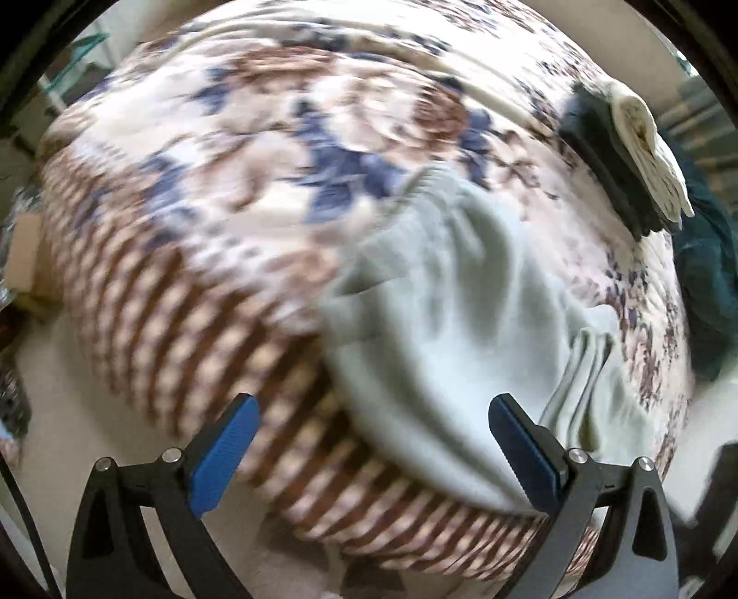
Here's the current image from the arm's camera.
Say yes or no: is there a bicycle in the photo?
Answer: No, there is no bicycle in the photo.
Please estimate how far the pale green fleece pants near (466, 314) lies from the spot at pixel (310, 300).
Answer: 12.2 cm.
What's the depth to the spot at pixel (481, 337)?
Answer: 22.1 cm.
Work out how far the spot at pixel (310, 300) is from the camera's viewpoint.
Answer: 21.6 cm.
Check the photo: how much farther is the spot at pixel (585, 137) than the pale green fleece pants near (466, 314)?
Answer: 10.6 cm.
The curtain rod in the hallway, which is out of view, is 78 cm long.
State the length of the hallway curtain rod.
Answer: The hallway curtain rod is 78 cm long.
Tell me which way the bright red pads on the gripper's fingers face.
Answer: The pads on the gripper's fingers are blue, not red, and they face inward toward each other.
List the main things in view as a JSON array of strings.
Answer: ["bed with a floral and checked cover", "pale green garment", "folded dark and cream cloths", "dark teal fabric", "black gripper fingers with blue pads"]
